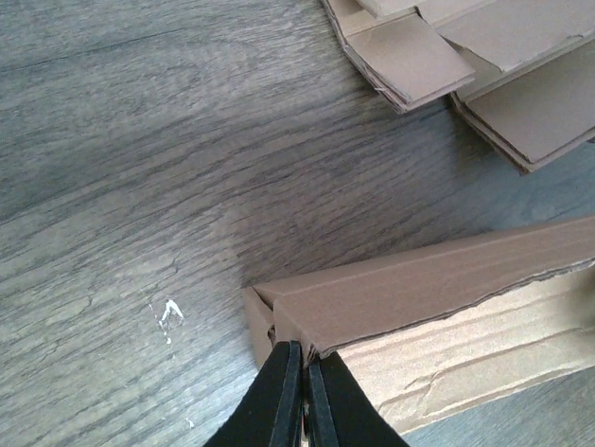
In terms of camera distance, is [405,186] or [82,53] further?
[405,186]

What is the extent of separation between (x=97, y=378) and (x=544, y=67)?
13.56 inches

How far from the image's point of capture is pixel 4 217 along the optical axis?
181 mm

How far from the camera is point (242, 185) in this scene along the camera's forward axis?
211 mm

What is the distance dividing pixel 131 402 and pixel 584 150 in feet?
1.152

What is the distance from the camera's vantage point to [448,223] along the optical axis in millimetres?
245

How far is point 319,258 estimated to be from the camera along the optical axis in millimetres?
222

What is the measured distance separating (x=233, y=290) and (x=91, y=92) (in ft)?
0.421

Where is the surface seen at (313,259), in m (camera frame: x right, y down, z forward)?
(0.010, 0.022, 0.221)

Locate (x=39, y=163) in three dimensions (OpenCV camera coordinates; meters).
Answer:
(-0.130, -0.030, 0.186)

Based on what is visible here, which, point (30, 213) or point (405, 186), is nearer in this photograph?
point (30, 213)

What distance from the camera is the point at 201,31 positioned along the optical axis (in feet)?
0.684

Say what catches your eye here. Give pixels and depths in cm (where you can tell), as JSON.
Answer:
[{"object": "wood-grain worktop", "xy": [137, 138], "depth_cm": 19.8}, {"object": "paper box", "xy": [440, 290]}, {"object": "small white fleck", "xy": [168, 313], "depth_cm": 19.9}]

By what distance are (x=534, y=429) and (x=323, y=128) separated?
0.847ft

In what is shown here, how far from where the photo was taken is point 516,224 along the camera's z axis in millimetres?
259

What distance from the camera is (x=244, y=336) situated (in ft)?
0.686

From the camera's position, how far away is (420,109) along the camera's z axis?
0.794 ft

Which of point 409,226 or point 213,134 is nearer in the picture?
point 213,134
